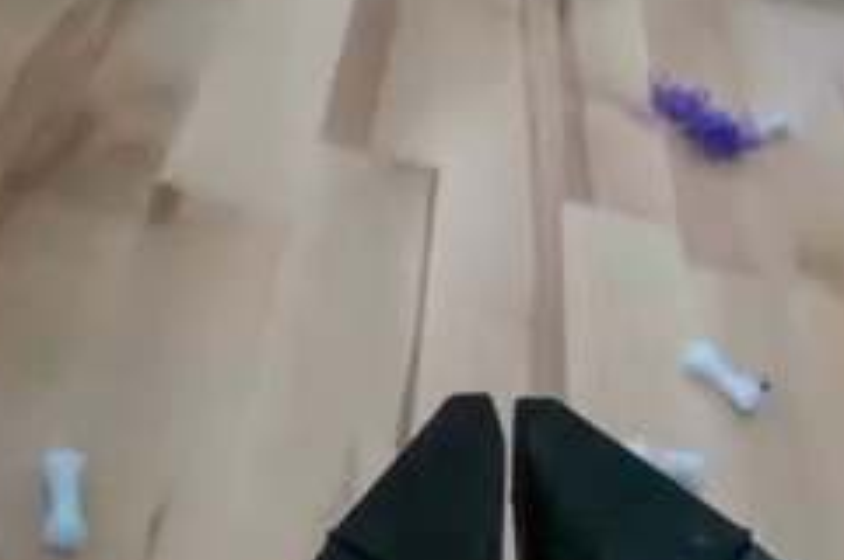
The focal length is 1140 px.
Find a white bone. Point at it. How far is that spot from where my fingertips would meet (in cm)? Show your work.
Where the fingertips would meet: pixel (511, 447), depth ≈ 11.0 cm
White bone: pixel (64, 505), depth ≈ 25.2 cm
Ahead = object depth - fingertip depth = 25.2 - 11.0 = 14.2 cm
Right of the fingertips ≈ -8.6 cm
Down from the fingertips ≈ 3.8 cm
Total distance = √(ahead² + right² + down²) = √(14.2² + (-8.6)² + 3.8²) = 17.0 cm
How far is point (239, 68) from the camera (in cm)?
41.4
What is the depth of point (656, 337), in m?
0.352
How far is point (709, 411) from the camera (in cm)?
33.2
